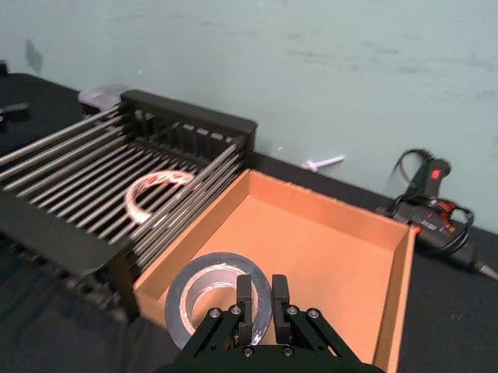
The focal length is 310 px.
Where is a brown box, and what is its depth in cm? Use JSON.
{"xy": [343, 256], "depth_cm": 33.5}
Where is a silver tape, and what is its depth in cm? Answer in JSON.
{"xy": [216, 270], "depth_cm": 19.1}
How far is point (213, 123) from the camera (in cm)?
38.8
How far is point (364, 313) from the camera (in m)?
0.281
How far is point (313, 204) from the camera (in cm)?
36.5
